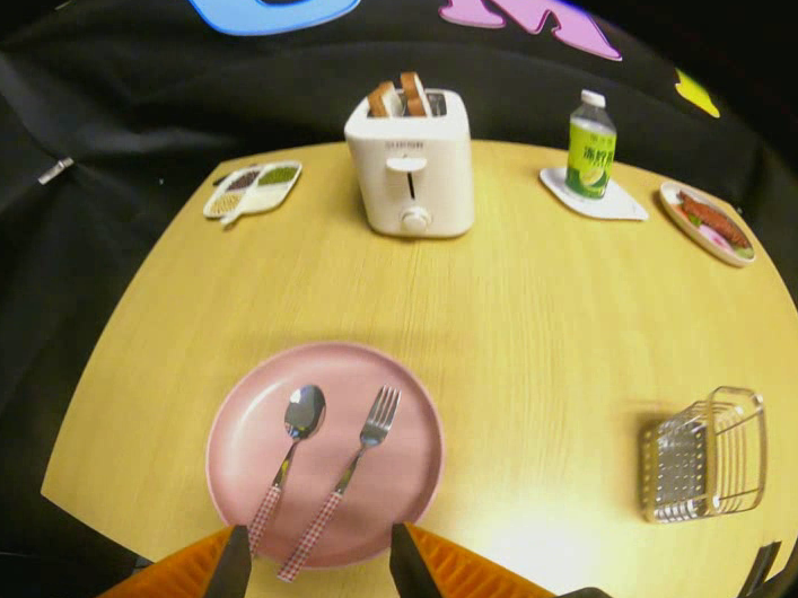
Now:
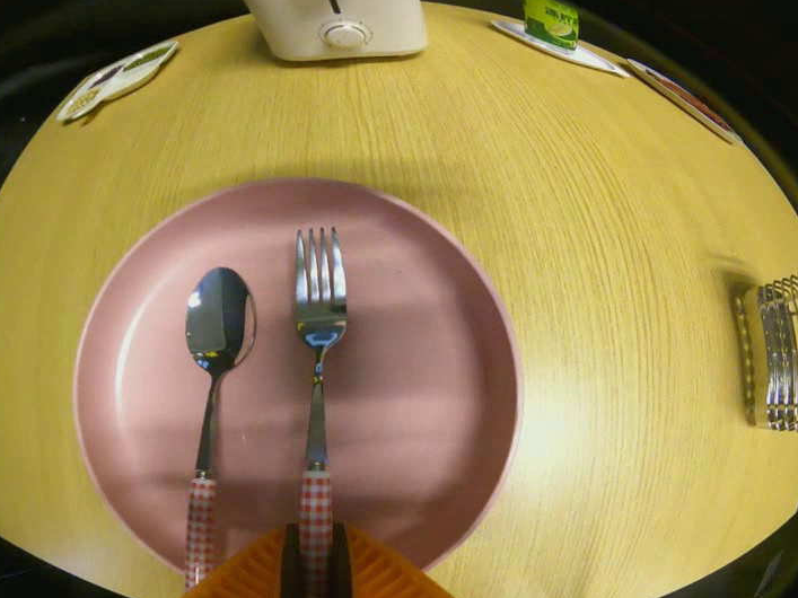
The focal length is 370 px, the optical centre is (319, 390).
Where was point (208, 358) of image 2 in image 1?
[296, 431]
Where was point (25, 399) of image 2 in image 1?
[150, 425]
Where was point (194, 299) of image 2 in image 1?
[295, 397]
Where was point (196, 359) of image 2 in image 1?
[288, 429]
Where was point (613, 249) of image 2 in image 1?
[537, 398]
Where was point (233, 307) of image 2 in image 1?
[316, 408]
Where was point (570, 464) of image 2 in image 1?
[475, 517]
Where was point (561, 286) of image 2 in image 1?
[492, 419]
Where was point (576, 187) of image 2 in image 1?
[527, 357]
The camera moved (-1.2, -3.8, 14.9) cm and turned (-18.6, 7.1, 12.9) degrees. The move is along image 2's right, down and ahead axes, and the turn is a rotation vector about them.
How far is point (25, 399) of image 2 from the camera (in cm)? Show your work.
Same point in image 1: (150, 425)
Lens distortion: too large to triangulate
Depth by eye ≈ 22.2 cm
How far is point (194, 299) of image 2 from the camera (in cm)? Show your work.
Same point in image 1: (295, 397)
Lens distortion: too large to triangulate
Depth by eye ≈ 17.3 cm
